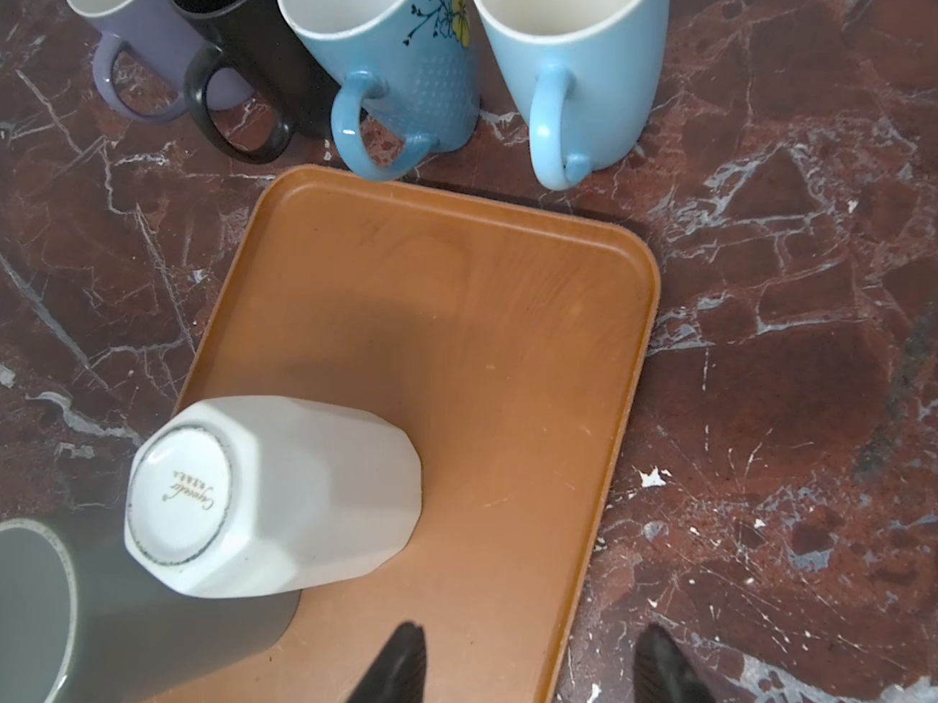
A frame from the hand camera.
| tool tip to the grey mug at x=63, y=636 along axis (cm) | 5.4 |
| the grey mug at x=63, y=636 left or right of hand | left |
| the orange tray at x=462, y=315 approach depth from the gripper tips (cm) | 20.6 |
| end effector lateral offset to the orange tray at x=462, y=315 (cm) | left: 3.2 |
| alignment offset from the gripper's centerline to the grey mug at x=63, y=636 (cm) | left: 16.2, down: 7.0 |
